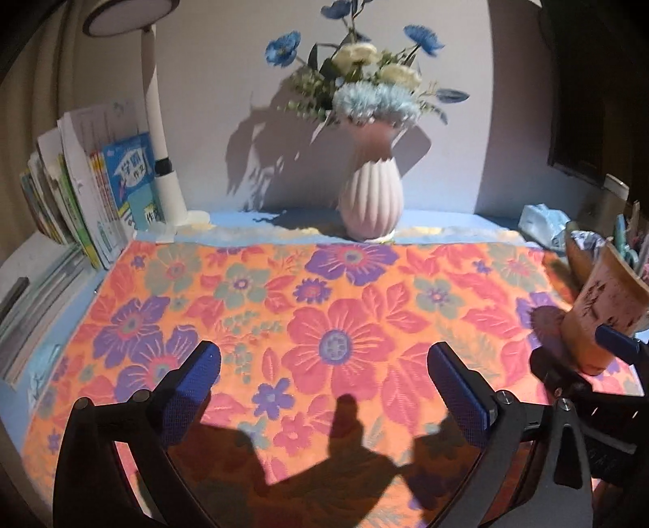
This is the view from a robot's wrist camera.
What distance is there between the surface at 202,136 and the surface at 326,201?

10.9 in

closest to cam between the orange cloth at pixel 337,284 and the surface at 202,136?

the orange cloth at pixel 337,284

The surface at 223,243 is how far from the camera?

13.8 in

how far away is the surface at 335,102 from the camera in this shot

9.5 in

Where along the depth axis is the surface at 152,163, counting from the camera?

15.6 in

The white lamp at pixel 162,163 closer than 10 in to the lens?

no

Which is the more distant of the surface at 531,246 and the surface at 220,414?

the surface at 531,246

